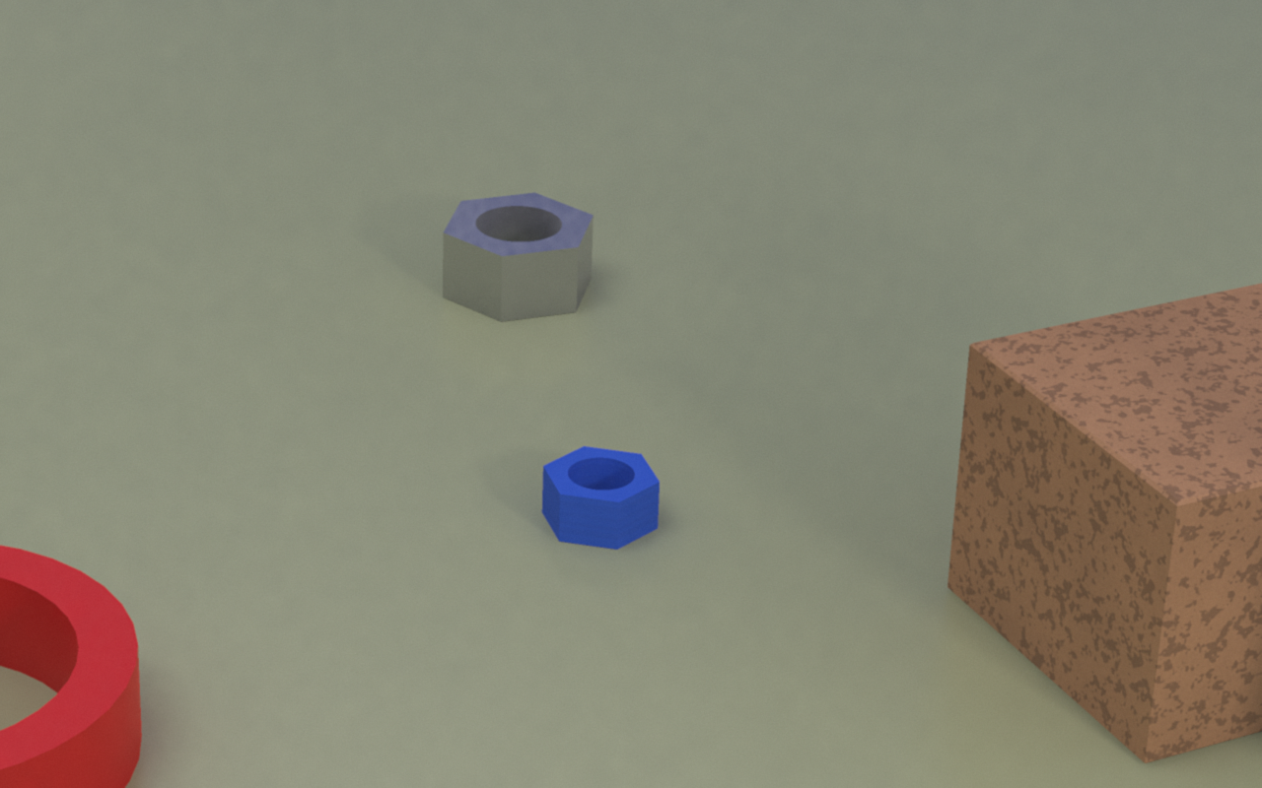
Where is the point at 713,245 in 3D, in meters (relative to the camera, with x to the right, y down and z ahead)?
(0.024, -0.044, 0.977)

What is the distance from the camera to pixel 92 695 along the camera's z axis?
27.87 inches

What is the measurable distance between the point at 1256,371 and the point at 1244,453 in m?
0.041

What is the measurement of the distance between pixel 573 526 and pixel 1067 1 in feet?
1.390

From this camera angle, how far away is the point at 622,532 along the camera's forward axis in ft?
2.679

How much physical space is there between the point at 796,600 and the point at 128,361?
209 mm

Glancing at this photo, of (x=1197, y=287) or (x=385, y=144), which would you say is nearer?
(x=1197, y=287)

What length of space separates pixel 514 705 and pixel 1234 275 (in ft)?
1.034

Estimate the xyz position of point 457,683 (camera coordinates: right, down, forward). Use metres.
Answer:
(-0.040, 0.066, 0.762)

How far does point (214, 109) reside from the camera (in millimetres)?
1055

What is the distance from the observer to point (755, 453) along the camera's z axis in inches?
34.04

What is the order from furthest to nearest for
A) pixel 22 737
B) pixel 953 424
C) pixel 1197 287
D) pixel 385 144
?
pixel 385 144 > pixel 1197 287 > pixel 953 424 > pixel 22 737

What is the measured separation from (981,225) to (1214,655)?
0.283 m

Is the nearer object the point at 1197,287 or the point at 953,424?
the point at 953,424

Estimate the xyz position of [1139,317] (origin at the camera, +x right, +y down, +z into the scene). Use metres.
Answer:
(0.120, -0.018, 0.790)

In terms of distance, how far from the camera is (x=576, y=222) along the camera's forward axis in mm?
939

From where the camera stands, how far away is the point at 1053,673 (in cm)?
76.9

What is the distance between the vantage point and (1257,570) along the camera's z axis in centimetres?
73.1

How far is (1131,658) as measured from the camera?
2.421 ft

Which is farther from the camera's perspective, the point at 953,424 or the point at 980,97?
the point at 980,97

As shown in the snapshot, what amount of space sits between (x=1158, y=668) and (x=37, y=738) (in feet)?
0.794

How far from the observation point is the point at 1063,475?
0.749 meters

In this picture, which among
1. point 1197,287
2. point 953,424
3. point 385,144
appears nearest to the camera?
point 953,424
